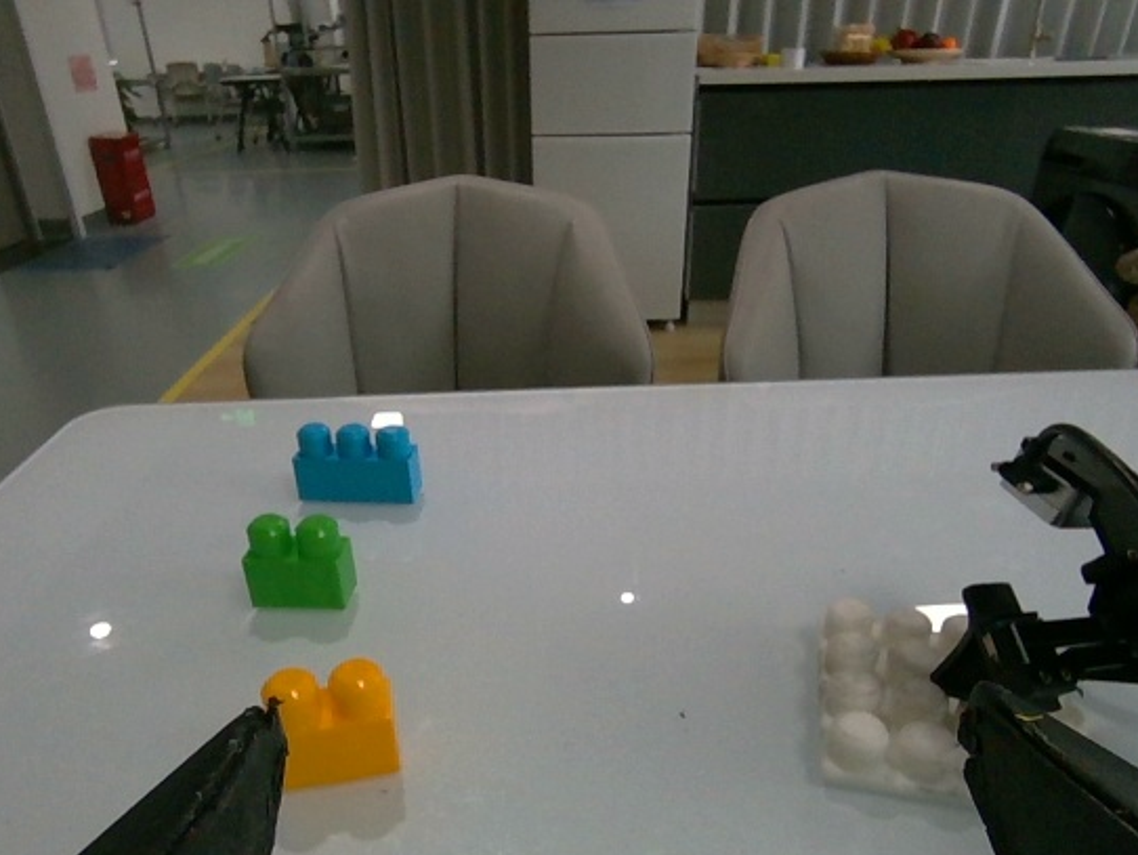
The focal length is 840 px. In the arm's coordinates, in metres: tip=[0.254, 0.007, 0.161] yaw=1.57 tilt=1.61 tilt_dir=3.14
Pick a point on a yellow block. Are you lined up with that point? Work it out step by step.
Yellow block: pixel (332, 721)
Where the gripper would land if lowered straight down: below the picture
Offset right in the picture ~ -0.096 m
Offset up in the picture ~ 0.233 m
Picture right, in the arm's axes = (cos(yaw), sin(yaw)) = (cos(1.57), sin(1.57)) = (0.001, 1.000)
Picture up, in the arm's axes = (-sin(yaw), cos(yaw)) = (-1.000, 0.001)
Move = offset right * picture right + offset up * picture up = -0.096 * (0.001, 1.000) + 0.233 * (-1.000, 0.001) = (-0.233, -0.096) m
Goal = tip + move = (0.254, 0.007) + (-0.233, -0.096) = (0.021, -0.089) m
Length of the move = sqrt((-0.233)**2 + (-0.096)**2) = 0.252 m
Lined up (within 0.02 m)? 0.252 >= 0.02, so no
